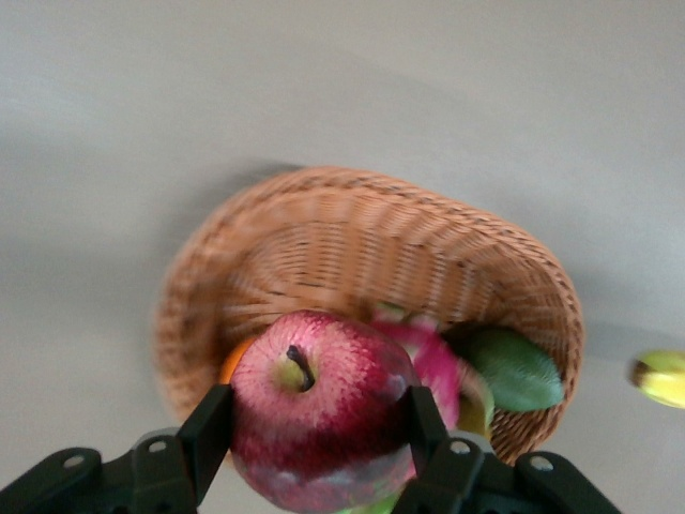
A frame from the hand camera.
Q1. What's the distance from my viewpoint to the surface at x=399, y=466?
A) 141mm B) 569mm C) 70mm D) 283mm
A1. A

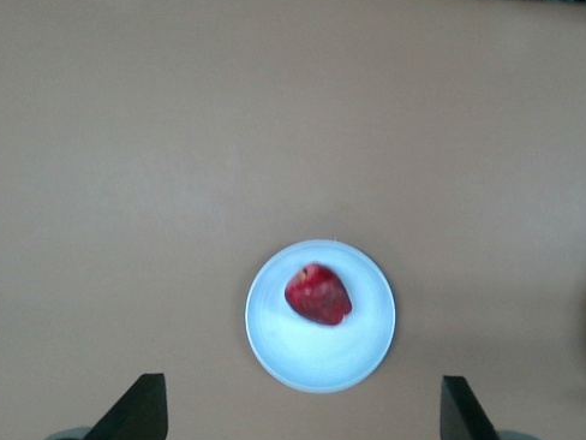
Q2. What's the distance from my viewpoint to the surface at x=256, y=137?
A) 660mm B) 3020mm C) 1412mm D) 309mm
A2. A

